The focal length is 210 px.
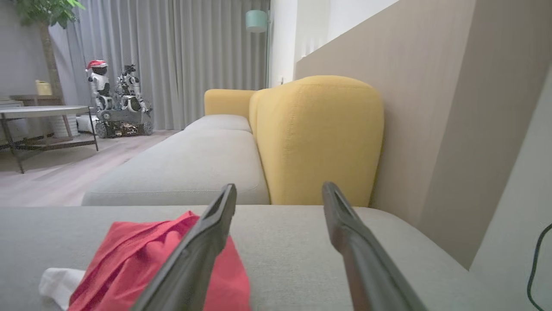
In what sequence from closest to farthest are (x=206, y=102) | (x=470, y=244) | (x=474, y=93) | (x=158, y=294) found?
(x=158, y=294) < (x=474, y=93) < (x=470, y=244) < (x=206, y=102)

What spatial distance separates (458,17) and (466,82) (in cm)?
13.0

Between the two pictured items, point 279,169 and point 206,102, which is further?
point 206,102

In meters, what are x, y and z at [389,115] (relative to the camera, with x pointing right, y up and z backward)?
(0.334, 0.170, -0.624)

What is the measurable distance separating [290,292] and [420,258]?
24.0 cm

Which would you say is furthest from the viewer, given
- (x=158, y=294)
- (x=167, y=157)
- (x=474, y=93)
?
(x=167, y=157)

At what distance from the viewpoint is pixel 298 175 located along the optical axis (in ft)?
1.986

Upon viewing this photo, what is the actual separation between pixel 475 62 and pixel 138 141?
10.163 ft

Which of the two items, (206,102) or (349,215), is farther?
(206,102)

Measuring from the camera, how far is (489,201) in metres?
0.545

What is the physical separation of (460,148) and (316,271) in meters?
0.445

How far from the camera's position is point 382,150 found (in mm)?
651

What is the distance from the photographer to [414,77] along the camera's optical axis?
0.529 meters

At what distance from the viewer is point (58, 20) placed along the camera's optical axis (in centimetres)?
225.8

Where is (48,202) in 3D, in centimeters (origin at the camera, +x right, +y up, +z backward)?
(-129.5, -16.6, -115.1)

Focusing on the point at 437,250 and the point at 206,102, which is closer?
the point at 437,250

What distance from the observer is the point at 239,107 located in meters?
2.783

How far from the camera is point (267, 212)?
461mm

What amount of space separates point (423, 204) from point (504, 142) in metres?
0.243

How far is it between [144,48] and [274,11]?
201.8 cm

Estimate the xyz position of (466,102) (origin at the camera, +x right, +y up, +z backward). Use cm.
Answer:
(40.2, 15.0, -43.5)

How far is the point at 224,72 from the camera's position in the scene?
135.37 inches

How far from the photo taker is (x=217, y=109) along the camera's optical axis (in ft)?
9.255
